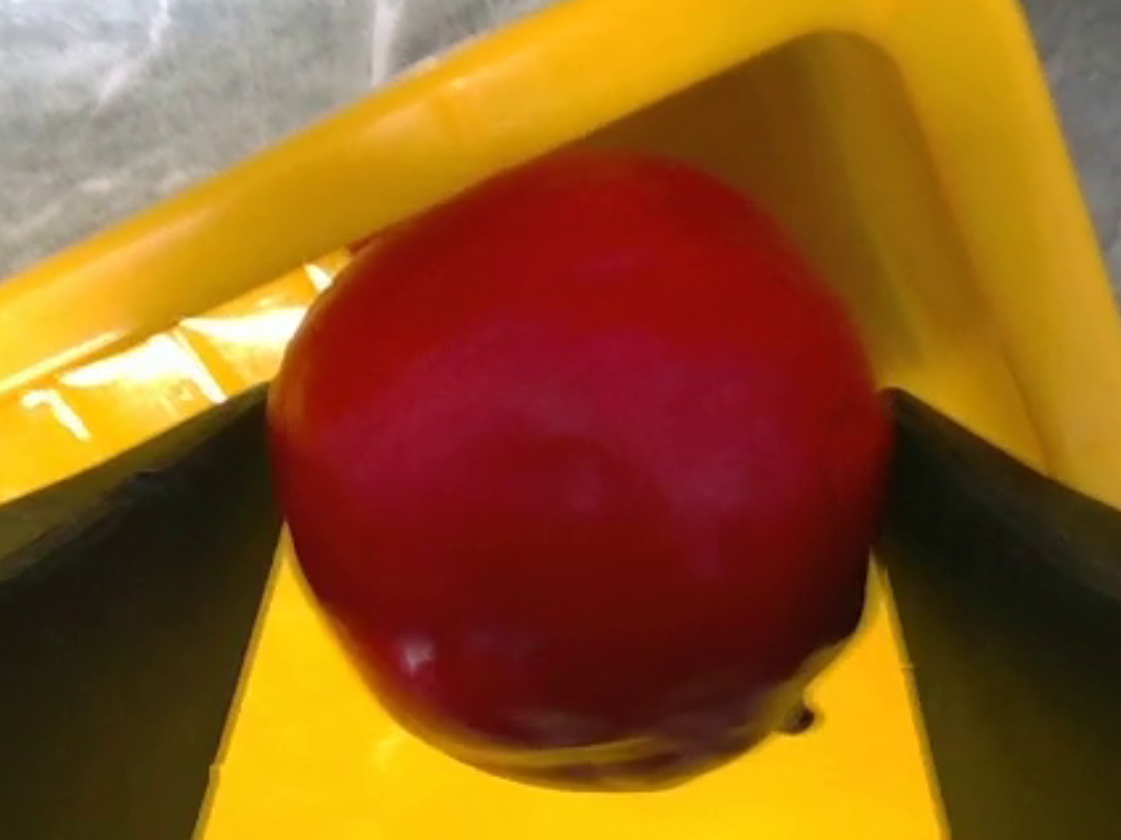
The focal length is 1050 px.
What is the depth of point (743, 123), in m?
0.156
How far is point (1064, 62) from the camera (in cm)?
15.5
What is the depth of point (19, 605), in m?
0.083
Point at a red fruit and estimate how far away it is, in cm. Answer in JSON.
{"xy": [581, 433], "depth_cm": 10.1}
